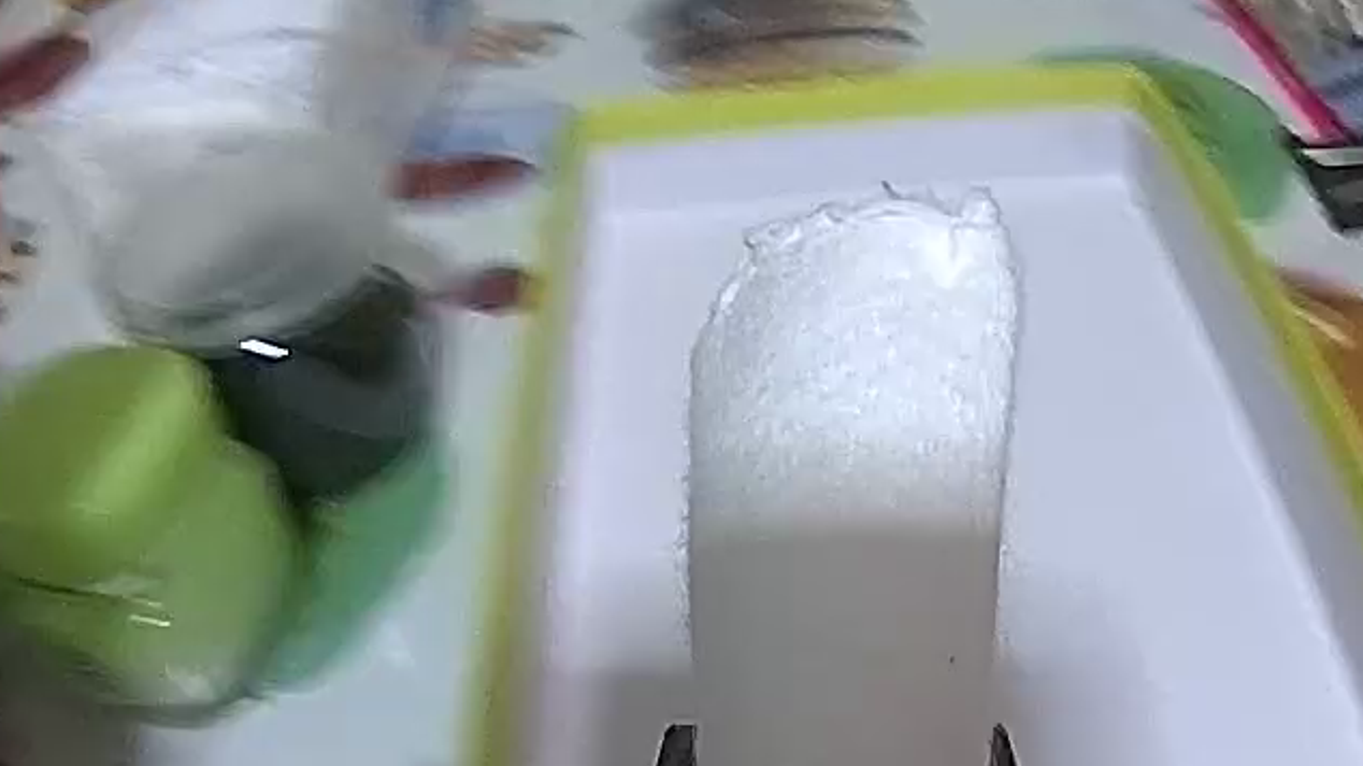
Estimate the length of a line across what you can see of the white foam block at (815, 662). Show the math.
Actual span ≈ 2.0 cm
Endpoints: (688, 657), (995, 671)
Apparent span = √((995 - 688)² + (671 - 657)²) = 307 px
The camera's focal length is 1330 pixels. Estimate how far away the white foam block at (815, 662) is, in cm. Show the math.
Depth = focal length · actual span / apparent span = 1330 · 2.0 / 307 = 8.7 cm
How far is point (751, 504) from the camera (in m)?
0.09
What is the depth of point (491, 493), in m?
0.28
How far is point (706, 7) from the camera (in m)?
0.46
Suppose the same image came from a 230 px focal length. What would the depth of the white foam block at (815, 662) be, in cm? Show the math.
Depth = focal length · actual span / apparent span = 230 · 2.0 / 307 = 1.5 cm
